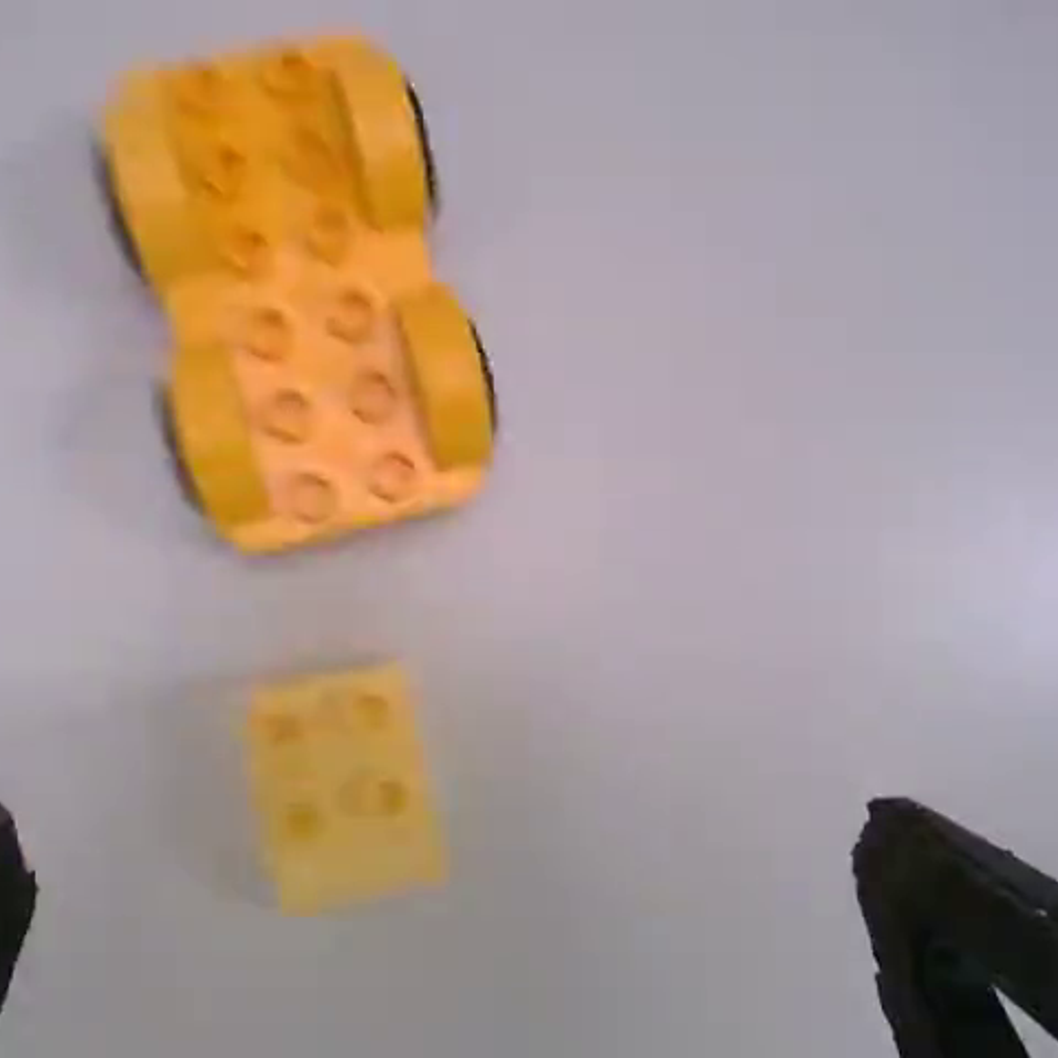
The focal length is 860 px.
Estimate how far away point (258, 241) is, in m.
0.162
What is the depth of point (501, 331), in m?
0.189
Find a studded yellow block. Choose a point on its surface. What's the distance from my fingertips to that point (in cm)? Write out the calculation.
Where the fingertips would meet: pixel (446, 849), depth ≈ 9.5 cm
Studded yellow block: pixel (342, 794), depth ≈ 16.0 cm
Ahead = object depth - fingertip depth = 16.0 - 9.5 = 6.5 cm
Right of the fingertips ≈ -1.9 cm
Down from the fingertips ≈ 1.3 cm
Total distance = √(ahead² + right² + down²) = √(6.5² + (-1.9)² + 1.3²) = 6.9 cm
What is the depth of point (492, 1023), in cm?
18.1
